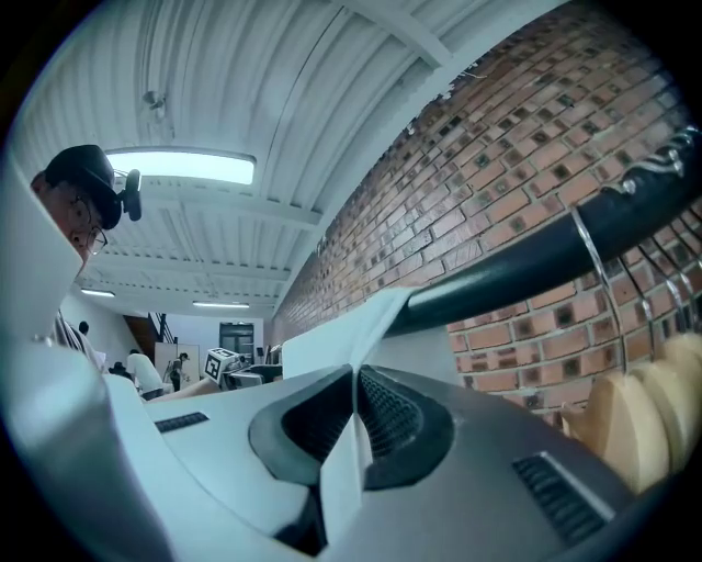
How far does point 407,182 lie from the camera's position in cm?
63.4

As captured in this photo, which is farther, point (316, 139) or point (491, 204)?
point (316, 139)

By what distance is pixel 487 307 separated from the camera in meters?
0.064

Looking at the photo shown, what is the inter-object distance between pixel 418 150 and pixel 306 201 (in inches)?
50.87

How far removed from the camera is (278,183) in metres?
1.309

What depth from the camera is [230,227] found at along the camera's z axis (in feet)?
5.476

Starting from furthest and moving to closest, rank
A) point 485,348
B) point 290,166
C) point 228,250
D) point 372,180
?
1. point 228,250
2. point 290,166
3. point 372,180
4. point 485,348

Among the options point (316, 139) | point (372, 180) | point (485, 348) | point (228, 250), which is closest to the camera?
point (485, 348)

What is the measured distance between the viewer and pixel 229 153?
65.1 centimetres

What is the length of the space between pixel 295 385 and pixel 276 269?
3.066 m

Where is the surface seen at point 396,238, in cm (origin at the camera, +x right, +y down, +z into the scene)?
(17.9, -19.7, 67.8)

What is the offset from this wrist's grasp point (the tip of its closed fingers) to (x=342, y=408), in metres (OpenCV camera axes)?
(-0.001, 0.026, -0.016)

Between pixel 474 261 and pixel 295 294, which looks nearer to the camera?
pixel 474 261

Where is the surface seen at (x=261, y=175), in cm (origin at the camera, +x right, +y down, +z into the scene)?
(-81.8, -96.8, 118.3)

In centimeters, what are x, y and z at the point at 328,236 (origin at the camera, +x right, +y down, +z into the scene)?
(-21.4, -39.8, 131.4)

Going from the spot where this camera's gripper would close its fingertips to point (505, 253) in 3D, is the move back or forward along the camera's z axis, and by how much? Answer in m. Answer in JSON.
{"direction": "back", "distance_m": 0.049}

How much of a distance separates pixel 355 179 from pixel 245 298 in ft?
12.842

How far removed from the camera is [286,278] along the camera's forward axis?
2888mm

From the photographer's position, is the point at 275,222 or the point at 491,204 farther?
the point at 275,222

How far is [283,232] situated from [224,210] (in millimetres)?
789

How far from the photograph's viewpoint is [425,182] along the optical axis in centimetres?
55.6

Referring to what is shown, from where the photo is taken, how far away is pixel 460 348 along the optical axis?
0.415m

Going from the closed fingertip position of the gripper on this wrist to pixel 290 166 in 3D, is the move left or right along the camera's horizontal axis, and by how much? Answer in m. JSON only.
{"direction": "left", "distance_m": 0.541}

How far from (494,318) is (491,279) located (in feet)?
1.396

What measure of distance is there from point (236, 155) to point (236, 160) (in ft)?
0.111

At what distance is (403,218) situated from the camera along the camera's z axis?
0.650 metres

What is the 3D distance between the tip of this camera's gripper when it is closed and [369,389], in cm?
2.4
